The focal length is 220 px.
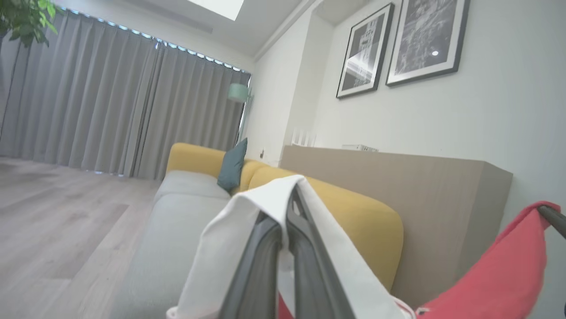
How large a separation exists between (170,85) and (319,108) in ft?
8.187

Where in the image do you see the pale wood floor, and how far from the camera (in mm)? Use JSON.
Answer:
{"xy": [58, 231], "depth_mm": 1276}

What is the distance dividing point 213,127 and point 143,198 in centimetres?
168.4

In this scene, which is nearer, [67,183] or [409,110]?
[409,110]

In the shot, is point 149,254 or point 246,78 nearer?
point 149,254

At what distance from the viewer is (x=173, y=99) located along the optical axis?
3.312 meters

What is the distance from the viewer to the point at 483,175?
66.1 cm

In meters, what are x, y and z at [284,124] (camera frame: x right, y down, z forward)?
(0.015, -0.429, 2.073)

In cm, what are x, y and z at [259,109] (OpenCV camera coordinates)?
(-32.0, -81.2, 293.2)

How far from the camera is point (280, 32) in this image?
266.1 cm

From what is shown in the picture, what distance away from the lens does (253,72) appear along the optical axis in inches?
145.88

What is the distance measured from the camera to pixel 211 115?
357.4 centimetres

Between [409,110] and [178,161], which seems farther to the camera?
[178,161]

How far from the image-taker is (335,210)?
773 millimetres

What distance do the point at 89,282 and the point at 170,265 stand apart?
25.89 inches

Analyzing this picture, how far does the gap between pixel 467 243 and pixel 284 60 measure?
235.4 cm

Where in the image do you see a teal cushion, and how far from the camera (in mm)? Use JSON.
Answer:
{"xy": [232, 165], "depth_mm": 1921}

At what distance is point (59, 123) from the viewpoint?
9.045ft

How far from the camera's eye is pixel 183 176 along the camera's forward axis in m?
2.171
